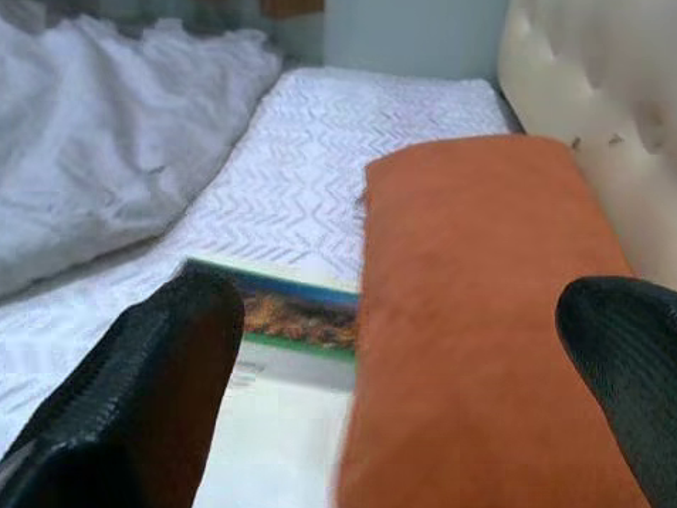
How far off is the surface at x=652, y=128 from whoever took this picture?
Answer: 0.477 meters
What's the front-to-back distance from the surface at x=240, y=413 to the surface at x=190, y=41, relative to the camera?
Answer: 0.598 meters
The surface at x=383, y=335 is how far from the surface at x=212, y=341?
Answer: 0.320 meters
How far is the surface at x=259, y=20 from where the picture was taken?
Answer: 1.079 meters
